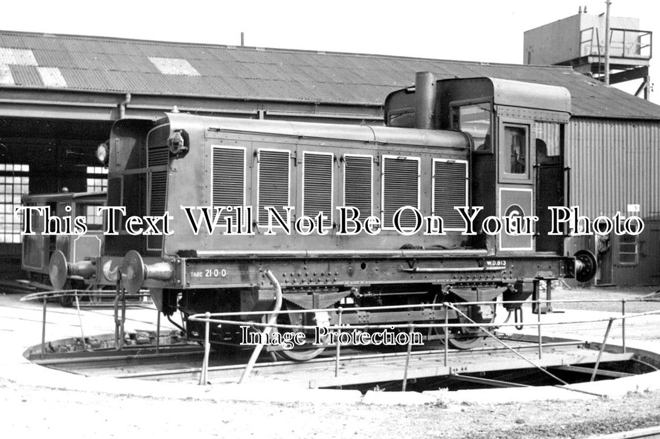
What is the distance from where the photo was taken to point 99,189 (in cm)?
2944

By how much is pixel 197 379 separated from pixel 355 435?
12.2 feet

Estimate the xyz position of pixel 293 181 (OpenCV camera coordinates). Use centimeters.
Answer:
(-54, -56, 1309)

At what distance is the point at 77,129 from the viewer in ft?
91.0

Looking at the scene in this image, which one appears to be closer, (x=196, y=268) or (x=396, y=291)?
(x=196, y=268)

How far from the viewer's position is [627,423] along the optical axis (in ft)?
28.9

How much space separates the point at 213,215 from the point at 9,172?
18.6 meters

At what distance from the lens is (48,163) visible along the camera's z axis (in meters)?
28.8

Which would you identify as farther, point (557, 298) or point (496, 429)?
point (557, 298)

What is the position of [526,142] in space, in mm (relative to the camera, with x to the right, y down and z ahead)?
(3199, -1250, 14370)

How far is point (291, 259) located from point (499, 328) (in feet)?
19.6

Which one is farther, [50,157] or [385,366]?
[50,157]

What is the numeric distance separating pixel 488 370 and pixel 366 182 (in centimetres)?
342

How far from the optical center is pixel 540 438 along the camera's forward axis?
812 centimetres

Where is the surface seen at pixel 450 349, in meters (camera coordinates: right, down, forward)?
(1.96, 2.11, 14.32)

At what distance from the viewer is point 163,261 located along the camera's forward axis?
11.7m

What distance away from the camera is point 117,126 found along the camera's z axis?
43.0 feet

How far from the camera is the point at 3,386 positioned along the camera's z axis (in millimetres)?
10154

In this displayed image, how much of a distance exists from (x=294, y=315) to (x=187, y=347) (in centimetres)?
242

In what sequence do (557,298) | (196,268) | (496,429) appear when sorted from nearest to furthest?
1. (496,429)
2. (196,268)
3. (557,298)

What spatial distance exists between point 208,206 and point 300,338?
2.27m

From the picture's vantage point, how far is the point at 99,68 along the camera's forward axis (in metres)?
24.9

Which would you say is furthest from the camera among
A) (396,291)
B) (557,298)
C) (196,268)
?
(557,298)
